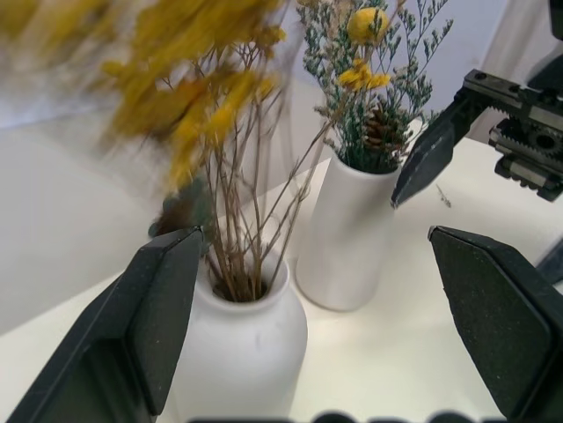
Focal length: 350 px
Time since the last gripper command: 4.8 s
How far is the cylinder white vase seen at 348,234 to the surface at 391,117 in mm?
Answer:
About 94 millimetres, straight-line.
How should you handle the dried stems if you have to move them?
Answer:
Gently, with a light grip.
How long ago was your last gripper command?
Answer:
My last gripper command was 4.8 seconds ago.
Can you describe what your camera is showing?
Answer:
Two white vases of dried plants with yellow flowers stand on a pale surface, with dark gripper fingers in the foreground and another dark mechanical gripper part at the upper right.
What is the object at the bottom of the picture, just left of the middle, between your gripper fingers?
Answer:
It is a white vase holding dried stems with yellow flowers.
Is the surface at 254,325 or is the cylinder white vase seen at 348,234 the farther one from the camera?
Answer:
That would be the cylinder white vase seen at 348,234.
